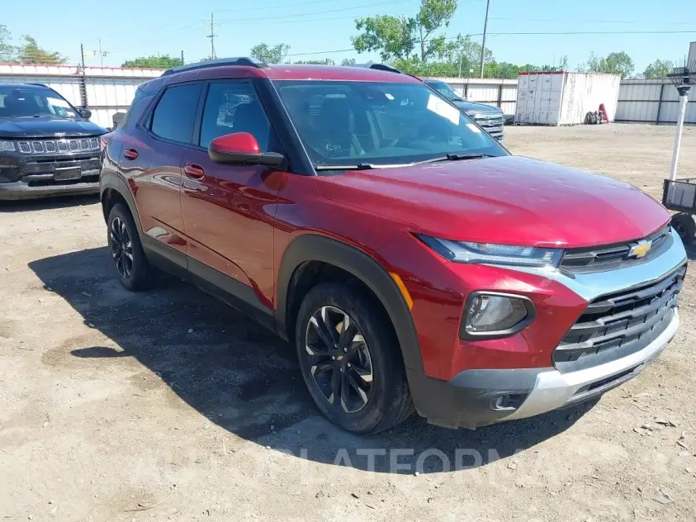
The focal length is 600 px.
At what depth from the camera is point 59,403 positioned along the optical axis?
3550 millimetres

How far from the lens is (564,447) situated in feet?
10.1

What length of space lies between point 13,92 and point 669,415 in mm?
10368

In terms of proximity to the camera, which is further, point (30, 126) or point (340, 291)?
point (30, 126)

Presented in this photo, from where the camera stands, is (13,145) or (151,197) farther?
(13,145)

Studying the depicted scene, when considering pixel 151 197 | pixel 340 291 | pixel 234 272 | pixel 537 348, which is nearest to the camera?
pixel 537 348

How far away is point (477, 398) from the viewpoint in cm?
252

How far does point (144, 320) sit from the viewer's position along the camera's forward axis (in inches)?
189

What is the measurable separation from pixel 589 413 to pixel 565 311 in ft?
4.12

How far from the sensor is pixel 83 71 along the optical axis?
20.5 meters

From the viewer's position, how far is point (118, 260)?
563 cm

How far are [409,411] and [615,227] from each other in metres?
1.29

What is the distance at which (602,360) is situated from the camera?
2651 millimetres

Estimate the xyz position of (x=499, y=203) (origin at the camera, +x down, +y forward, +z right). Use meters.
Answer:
(-0.26, 2.75, 0.70)

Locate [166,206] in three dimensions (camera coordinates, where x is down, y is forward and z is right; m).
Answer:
(-0.41, 4.49, -1.37)

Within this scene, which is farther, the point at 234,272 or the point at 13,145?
the point at 13,145

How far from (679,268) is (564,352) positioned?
36.4 inches

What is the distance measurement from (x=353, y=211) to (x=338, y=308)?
1.60 ft

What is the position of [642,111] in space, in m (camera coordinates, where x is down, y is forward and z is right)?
(-9.10, 36.17, 17.89)

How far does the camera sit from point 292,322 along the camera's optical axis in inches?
136

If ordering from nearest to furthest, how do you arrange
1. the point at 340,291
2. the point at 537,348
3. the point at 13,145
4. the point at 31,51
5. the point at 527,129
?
the point at 537,348 < the point at 340,291 < the point at 13,145 < the point at 527,129 < the point at 31,51

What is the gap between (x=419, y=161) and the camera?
351 cm

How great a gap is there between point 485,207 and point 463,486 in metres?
1.31
